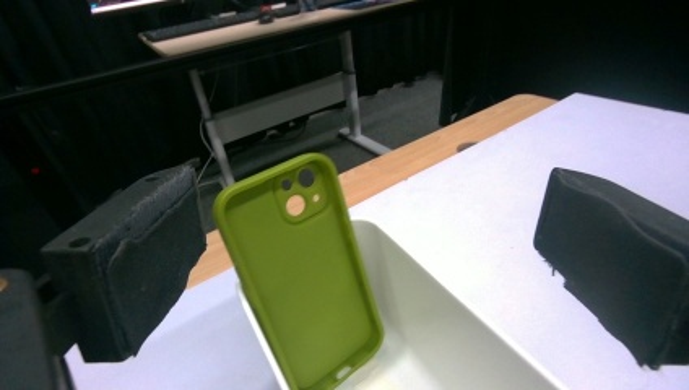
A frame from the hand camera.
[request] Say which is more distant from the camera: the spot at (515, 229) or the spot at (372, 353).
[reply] spot at (515, 229)
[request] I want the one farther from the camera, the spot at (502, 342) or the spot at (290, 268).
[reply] spot at (290, 268)
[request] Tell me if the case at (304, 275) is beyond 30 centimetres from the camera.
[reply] No.
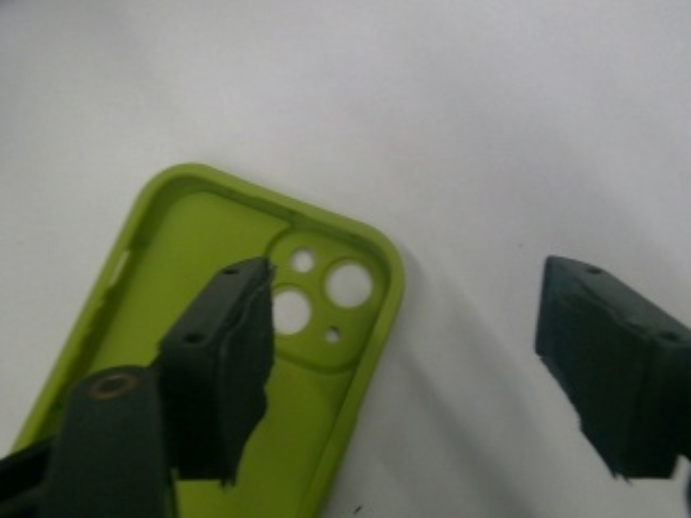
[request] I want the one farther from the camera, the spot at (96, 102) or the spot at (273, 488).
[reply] spot at (96, 102)
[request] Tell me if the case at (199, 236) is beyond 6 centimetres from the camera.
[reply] Yes.
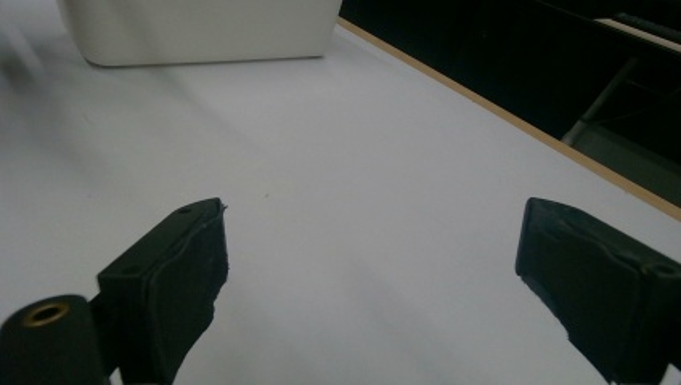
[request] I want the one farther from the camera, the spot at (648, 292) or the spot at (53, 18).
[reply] spot at (53, 18)
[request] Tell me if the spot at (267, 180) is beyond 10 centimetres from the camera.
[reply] Yes.
